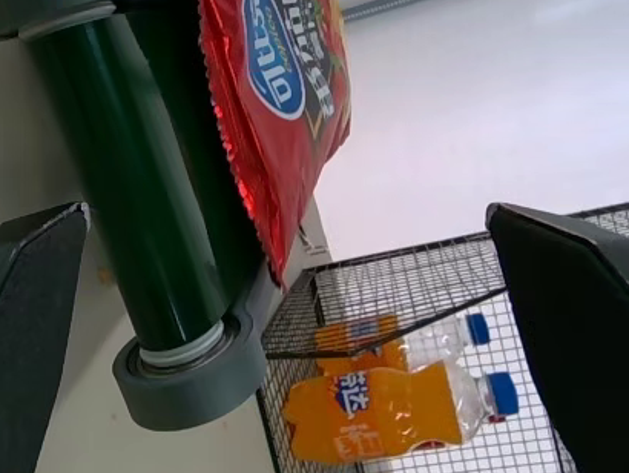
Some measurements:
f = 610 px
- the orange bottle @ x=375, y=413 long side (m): 0.16
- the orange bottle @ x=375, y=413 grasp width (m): 0.06
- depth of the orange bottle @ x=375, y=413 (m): 0.42
